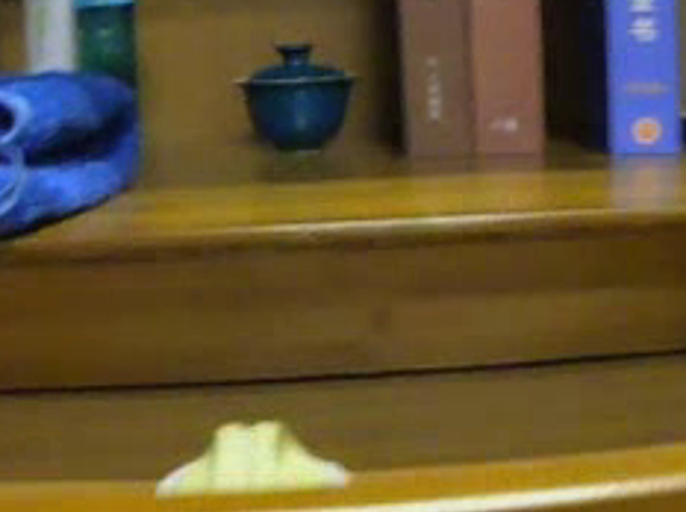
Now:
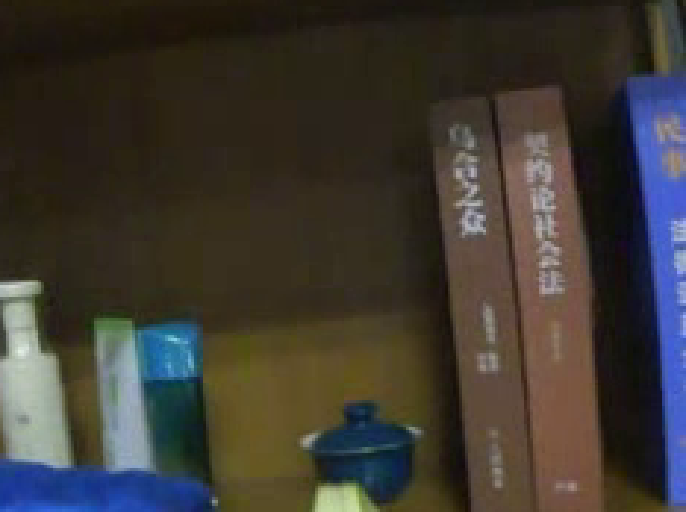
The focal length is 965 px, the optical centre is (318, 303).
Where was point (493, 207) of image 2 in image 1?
out of view
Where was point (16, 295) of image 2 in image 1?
out of view
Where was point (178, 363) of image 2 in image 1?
out of view
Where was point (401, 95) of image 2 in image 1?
out of view
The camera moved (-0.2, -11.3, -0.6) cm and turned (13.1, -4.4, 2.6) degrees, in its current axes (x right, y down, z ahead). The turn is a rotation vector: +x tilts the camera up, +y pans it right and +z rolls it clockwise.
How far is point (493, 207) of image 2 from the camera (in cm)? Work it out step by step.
In image 1: out of view, so can't triangulate
Depth by eye ≈ 51.2 cm
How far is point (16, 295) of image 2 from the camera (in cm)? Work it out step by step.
In image 1: out of view, so can't triangulate
Depth by eye ≈ 57.5 cm
